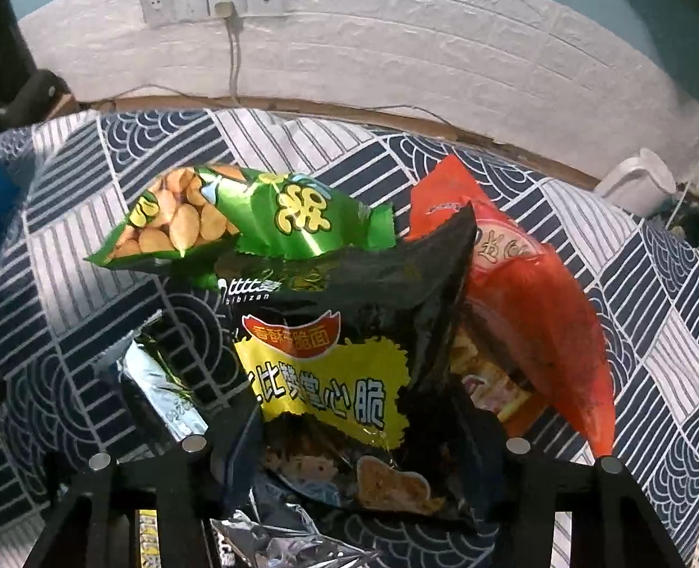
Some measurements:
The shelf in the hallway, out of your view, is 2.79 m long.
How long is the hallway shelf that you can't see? The hallway shelf is 2.79 m long.
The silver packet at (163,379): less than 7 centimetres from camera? no
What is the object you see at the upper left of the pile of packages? It is a green snack bag with a picture of peanuts on it.
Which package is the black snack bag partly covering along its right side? The black snack bag is partly covering the red bag.
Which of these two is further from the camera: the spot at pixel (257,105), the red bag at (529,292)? the spot at pixel (257,105)
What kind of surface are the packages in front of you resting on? A navy and white patterned cloth
